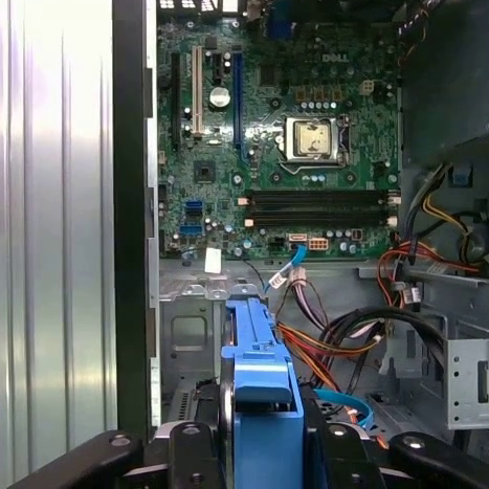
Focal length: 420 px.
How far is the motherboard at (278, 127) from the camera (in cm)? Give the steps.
True size ≈ 23.1 cm
Edge pixels: (278, 26), (278, 257)
Size in pixels = 257 - 26 = 231 px
Depth = focal length · true size / size in pixels = 420 · 23.1 / 231 = 42.0 cm
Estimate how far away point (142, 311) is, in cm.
26.0
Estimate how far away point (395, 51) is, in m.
0.42
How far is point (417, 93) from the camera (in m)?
0.40
